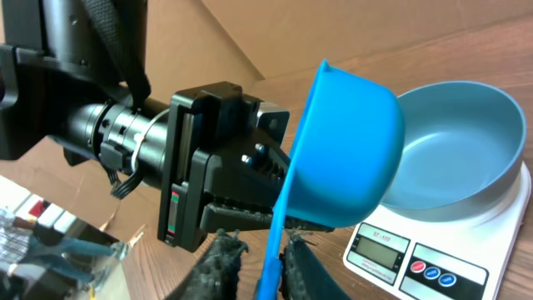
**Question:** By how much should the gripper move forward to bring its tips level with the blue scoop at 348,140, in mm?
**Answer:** About 27 millimeters along the axis.

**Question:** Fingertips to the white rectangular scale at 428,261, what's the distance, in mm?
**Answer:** About 272 millimeters from the white rectangular scale at 428,261.

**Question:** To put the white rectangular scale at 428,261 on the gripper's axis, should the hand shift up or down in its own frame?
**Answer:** In the gripper frame, pointing straight at the white rectangular scale at 428,261 requires the gripper to move down.

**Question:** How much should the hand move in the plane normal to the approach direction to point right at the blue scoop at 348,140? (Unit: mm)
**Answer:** The sideways and vertical offset from the gripper's axis to the blue scoop at 348,140 is 33 millimeters to the right and 30 millimeters up.

